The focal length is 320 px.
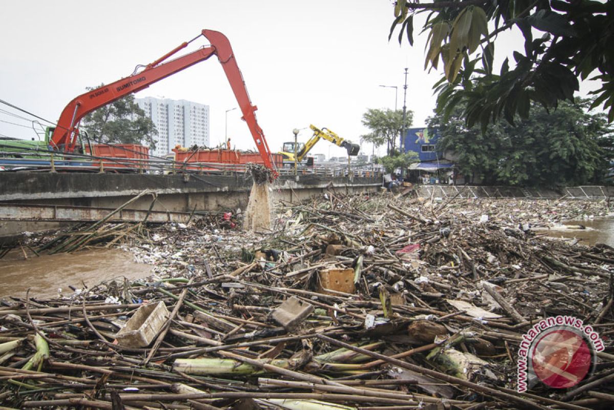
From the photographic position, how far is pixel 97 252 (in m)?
8.30

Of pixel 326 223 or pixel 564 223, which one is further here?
pixel 564 223

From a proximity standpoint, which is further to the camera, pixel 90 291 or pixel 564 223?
pixel 564 223

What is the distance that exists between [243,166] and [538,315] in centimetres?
1352

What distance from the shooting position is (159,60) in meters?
11.2

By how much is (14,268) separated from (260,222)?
6383 millimetres

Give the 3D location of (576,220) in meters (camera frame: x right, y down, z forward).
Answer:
(14.57, 0.81, 17.02)

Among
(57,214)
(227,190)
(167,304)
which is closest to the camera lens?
(167,304)

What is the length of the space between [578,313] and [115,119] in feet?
104

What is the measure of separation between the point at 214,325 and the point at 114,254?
6107 mm

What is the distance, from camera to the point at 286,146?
26.8 m

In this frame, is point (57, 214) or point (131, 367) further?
point (57, 214)

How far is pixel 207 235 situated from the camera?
33.4 ft

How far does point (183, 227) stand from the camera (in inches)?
415

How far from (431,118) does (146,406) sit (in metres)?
33.6

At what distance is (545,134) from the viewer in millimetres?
28141

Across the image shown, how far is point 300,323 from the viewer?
3.26 metres

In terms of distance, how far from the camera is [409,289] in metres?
4.48

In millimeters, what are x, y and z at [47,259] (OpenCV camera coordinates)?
(-6314, 1313, 7664)

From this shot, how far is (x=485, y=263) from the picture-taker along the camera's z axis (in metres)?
6.01

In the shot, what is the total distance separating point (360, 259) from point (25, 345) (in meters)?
4.05

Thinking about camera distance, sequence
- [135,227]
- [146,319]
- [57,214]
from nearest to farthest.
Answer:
1. [146,319]
2. [57,214]
3. [135,227]

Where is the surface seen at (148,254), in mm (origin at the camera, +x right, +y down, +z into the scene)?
(-4127, 1296, 8188)
